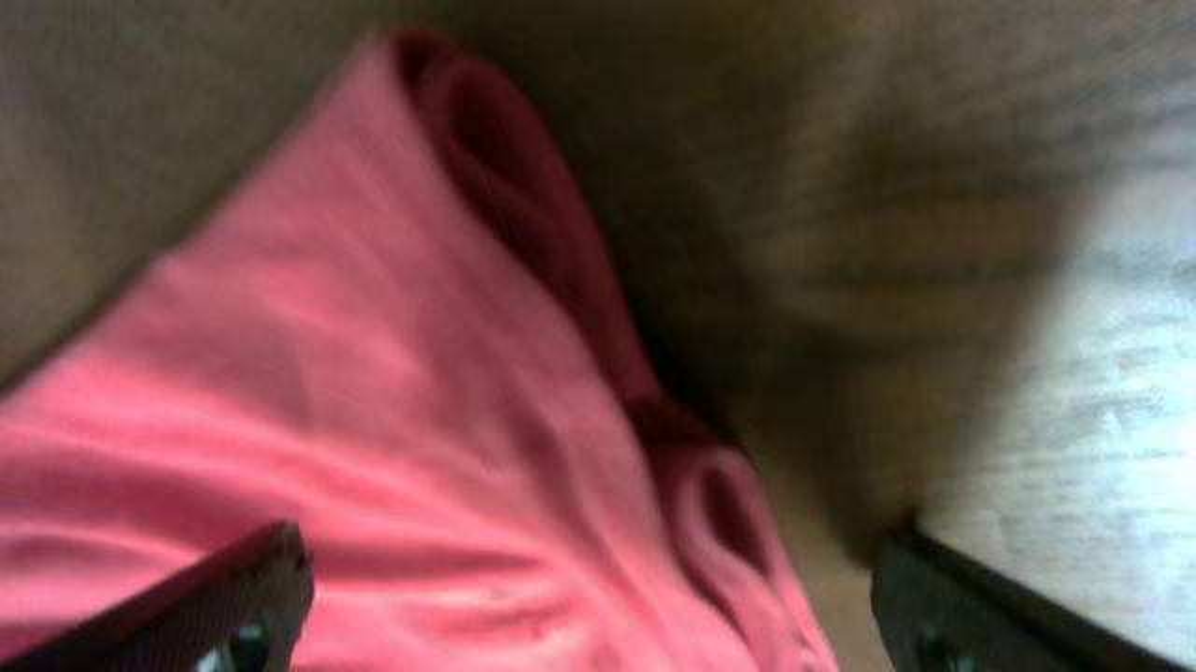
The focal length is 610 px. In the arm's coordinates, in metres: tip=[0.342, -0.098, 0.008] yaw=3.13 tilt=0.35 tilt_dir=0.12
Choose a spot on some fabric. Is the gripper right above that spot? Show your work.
Fabric: pixel (363, 372)
Spot straight below the gripper: (610, 517)
Gap right in the image ≈ -0.049 m
Gap up in the image ≈ 0.017 m
Image right, in the arm's axes = (cos(yaw), sin(yaw)) = (cos(3.13), sin(3.13)) = (-1.000, 0.012)
Image up, in the arm's axes = (-sin(yaw), cos(yaw)) = (-0.012, -1.000)
Move = gap right × image right + gap up × image up = -0.049 × (-1.000, 0.012) + 0.017 × (-0.012, -1.000) = (0.049, -0.018) m
Target = tip + move = (0.342, -0.098) + (0.049, -0.018) = (0.391, -0.116) m
Length of the move = √(0.049² + (-0.018)²) = 0.052 m
Lined up (within 0.02 m)? 0.052 ≥ 0.02, so no
